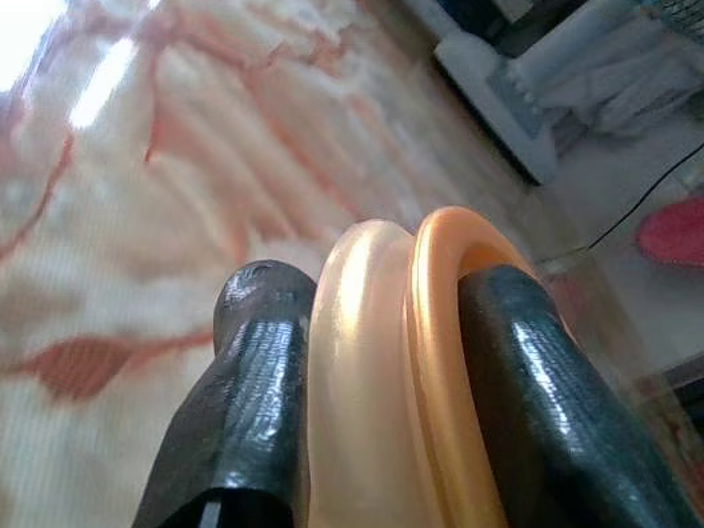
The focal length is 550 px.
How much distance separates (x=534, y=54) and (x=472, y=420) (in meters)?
0.783

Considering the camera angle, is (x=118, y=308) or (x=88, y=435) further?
(x=118, y=308)

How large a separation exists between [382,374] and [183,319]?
0.329ft

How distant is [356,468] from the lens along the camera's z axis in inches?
2.57

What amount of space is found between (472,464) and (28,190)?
0.440 ft

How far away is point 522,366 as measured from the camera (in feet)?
0.212

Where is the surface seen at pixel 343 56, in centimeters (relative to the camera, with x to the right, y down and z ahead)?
(-0.6, -14.9, 39.2)

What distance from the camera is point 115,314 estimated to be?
0.464ft

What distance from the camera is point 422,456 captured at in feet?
0.212

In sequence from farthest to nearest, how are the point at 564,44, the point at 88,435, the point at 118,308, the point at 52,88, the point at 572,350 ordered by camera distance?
the point at 564,44, the point at 52,88, the point at 118,308, the point at 88,435, the point at 572,350

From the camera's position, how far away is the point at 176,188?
0.605 feet

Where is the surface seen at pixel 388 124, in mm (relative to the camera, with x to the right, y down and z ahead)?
(26, -99, 387)

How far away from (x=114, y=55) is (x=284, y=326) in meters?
0.172

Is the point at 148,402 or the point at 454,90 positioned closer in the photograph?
the point at 148,402

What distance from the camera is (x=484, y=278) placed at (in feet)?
0.270

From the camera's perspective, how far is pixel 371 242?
0.093 meters

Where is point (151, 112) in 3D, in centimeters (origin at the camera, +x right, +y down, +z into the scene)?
(-7.3, -5.5, 19.7)

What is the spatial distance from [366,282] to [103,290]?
0.090 meters

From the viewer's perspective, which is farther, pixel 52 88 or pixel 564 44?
pixel 564 44

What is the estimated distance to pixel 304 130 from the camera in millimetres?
280

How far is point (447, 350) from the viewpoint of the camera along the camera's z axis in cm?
7.1

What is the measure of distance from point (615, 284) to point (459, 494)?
960 millimetres

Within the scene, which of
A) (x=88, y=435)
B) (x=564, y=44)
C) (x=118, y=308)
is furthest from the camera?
(x=564, y=44)
